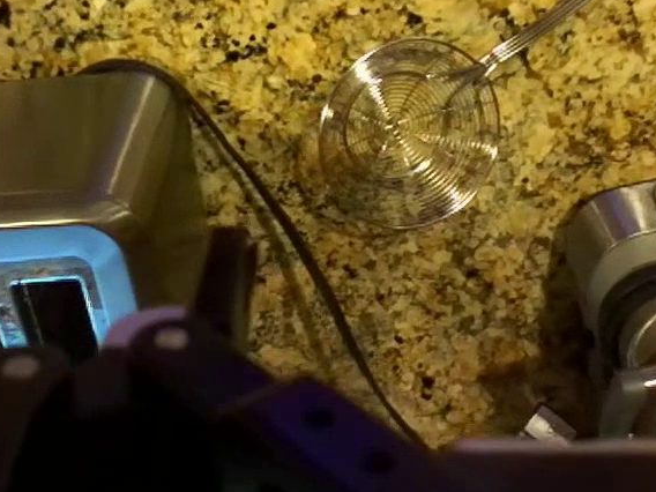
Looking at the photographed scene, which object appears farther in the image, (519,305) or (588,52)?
(519,305)

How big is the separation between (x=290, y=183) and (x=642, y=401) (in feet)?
0.995

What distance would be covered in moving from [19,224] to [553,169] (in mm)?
415

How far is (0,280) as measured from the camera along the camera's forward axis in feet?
1.585

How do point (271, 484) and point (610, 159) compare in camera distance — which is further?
point (610, 159)

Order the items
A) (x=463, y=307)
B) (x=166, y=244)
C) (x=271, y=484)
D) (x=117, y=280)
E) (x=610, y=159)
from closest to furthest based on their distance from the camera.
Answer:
(x=271, y=484)
(x=117, y=280)
(x=166, y=244)
(x=610, y=159)
(x=463, y=307)

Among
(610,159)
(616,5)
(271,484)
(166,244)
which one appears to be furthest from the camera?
(610,159)

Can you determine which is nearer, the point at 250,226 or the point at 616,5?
the point at 616,5

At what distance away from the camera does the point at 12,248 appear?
465 millimetres

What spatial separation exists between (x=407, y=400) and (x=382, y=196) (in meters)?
0.227

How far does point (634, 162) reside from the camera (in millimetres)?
677

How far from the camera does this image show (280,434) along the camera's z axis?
0.297ft

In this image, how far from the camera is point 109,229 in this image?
1.505ft

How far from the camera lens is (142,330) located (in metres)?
0.118

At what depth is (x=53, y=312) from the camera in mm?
510

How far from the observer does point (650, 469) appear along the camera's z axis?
96 millimetres

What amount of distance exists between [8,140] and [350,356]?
1.213ft

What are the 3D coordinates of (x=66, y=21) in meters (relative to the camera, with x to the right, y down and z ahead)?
(-0.187, -0.161, 0.597)

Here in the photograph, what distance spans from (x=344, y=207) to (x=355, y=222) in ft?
0.059

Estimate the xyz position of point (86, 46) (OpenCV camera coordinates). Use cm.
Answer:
(-17.6, -14.5, 60.7)

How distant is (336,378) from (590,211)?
275 millimetres

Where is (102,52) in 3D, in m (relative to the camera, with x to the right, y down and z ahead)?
(-0.165, -0.142, 0.611)

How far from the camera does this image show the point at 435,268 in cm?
72.7
